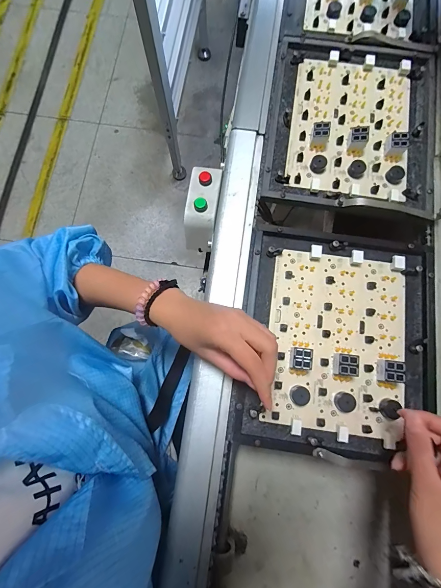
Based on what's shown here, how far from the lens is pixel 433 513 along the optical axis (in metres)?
0.226

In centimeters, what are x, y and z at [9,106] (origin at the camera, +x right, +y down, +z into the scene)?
(-94.8, -84.3, 127.9)

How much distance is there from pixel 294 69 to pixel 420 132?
20.9 cm

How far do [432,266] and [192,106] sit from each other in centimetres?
128.3

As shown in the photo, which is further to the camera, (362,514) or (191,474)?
(362,514)

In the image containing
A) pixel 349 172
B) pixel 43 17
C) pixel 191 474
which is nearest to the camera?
pixel 191 474

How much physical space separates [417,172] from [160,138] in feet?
3.770

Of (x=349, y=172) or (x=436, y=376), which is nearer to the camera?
(x=436, y=376)

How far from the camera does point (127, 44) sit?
127.6 cm

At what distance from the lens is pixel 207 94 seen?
4.083ft

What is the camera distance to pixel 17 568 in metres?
0.162

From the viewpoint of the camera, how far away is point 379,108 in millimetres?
420

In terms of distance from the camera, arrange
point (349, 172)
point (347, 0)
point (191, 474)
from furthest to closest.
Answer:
point (347, 0)
point (349, 172)
point (191, 474)

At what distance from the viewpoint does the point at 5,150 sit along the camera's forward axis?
4.105 feet

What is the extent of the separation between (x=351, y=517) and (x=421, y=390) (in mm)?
223

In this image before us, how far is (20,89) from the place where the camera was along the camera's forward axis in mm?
1293

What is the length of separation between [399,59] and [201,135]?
1.000 m

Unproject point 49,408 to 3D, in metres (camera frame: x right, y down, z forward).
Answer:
(-0.131, 0.087, 0.218)

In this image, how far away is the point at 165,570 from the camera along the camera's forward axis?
29.4 cm

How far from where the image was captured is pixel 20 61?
1.322 m

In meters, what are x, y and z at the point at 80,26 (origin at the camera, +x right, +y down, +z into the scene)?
(-0.664, -1.273, 1.353)

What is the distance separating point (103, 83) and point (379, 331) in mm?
1520
